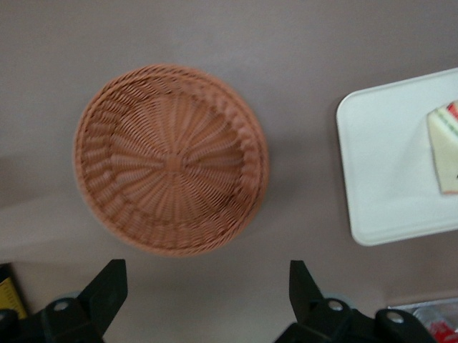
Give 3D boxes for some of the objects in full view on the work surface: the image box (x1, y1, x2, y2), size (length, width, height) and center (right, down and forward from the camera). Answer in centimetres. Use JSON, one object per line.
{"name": "brown wicker basket", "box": [74, 64, 268, 256], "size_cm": [28.1, 27.9, 6.1], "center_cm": [-8.6, -1.2, 43.7]}

